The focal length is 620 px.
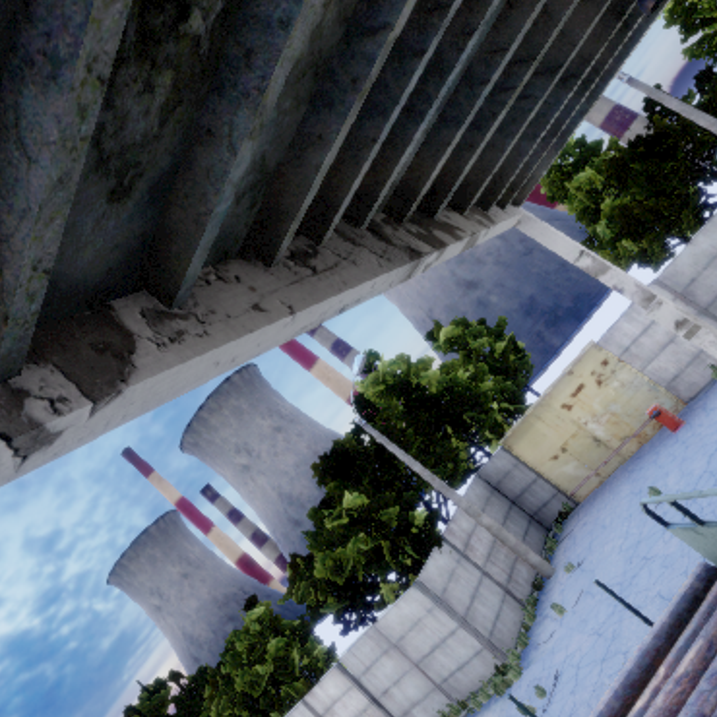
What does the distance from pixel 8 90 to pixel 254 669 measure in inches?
1223

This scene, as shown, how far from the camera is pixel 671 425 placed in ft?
77.9

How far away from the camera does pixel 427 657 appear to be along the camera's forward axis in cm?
2186

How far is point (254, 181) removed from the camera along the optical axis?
4.12 meters

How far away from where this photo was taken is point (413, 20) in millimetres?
4705

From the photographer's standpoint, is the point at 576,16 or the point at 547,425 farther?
the point at 547,425

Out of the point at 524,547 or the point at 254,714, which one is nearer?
the point at 524,547

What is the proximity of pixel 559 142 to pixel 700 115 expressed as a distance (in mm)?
12593

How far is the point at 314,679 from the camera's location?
27.8 m

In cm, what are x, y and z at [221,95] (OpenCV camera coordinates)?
(-68, -128, 296)

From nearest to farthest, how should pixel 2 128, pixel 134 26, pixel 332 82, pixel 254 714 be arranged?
pixel 2 128, pixel 134 26, pixel 332 82, pixel 254 714

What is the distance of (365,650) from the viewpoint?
2315 cm

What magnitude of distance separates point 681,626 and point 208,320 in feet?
18.1

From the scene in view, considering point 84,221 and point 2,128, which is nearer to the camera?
point 2,128

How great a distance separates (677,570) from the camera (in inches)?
641

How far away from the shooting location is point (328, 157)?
4.22 metres

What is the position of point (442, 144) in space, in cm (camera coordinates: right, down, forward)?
(85, -235, 705)

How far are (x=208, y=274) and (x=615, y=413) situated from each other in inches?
966

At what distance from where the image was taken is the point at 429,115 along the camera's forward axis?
19.7 ft

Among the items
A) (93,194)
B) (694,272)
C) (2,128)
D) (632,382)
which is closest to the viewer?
(2,128)

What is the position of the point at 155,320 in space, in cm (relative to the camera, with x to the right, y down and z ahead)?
(-113, -21, 329)

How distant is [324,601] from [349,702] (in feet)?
15.9

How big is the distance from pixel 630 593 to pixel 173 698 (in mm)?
30437
